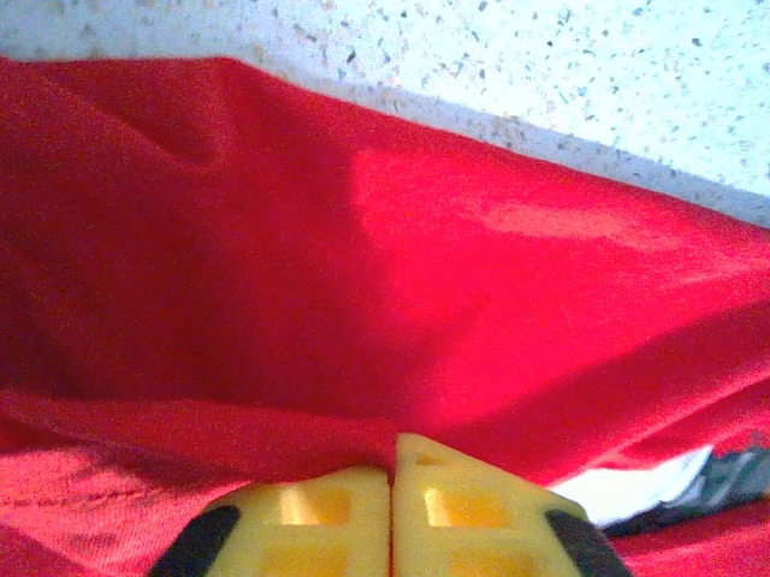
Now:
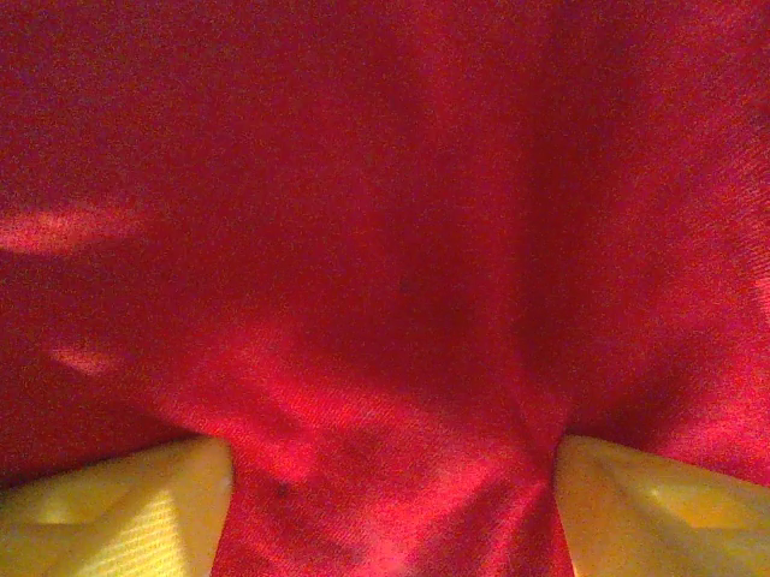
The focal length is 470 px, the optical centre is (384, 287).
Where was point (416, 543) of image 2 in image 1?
out of view
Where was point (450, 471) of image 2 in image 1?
out of view
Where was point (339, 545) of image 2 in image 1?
out of view
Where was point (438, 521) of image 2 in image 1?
out of view
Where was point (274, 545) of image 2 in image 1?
out of view
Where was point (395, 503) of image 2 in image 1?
out of view
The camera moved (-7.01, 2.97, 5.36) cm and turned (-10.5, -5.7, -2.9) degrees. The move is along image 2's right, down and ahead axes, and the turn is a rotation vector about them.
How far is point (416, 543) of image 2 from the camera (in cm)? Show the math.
In image 1: out of view, so can't triangulate
Depth ≈ 9.3 cm
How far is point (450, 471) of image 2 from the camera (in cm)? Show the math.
In image 1: out of view, so can't triangulate
Depth ≈ 9.1 cm
